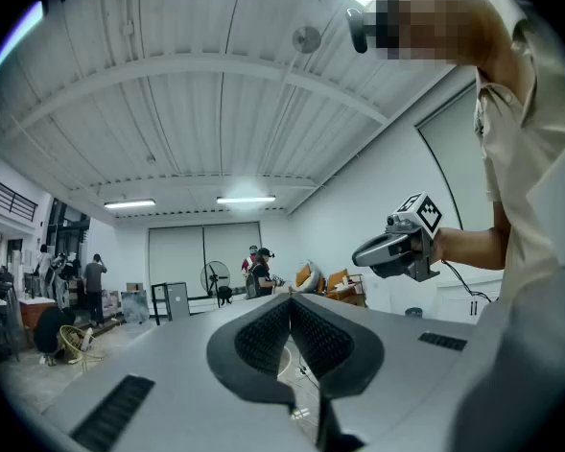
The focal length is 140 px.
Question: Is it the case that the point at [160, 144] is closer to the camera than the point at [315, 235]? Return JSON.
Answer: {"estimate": true}

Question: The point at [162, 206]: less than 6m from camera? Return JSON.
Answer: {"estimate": true}

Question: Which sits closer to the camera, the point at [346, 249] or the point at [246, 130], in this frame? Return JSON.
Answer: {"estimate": "point at [246, 130]"}

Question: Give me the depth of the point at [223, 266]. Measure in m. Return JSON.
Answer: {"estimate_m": 3.33}

